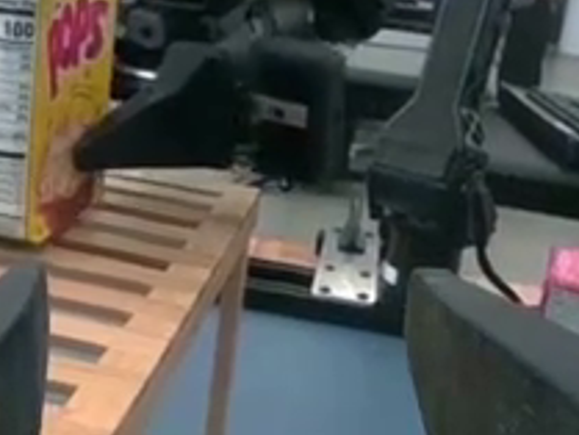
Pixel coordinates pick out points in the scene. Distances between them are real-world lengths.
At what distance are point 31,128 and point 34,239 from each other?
0.045 m

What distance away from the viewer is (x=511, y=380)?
8.6 centimetres

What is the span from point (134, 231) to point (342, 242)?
503mm

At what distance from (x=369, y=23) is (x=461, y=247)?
0.262 m

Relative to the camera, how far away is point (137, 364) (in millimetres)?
264

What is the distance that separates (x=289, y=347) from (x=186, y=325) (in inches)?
15.06

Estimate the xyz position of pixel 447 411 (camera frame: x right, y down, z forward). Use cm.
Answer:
(1.6, 2.0, 10.0)

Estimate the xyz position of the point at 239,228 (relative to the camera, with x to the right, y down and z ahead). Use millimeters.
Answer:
(-24, 5, 404)

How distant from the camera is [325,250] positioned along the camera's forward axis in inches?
32.93

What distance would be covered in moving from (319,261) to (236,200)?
14.83 inches

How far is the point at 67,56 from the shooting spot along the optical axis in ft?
1.076

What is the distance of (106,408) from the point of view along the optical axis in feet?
0.776

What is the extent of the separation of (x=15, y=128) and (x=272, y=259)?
511 millimetres

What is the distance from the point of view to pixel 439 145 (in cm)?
67.0

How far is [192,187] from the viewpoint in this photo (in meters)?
0.447

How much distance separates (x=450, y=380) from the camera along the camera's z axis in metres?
0.099

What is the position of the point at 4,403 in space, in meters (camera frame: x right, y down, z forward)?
(-0.027, 0.017, 0.083)

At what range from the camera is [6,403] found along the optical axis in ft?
0.275
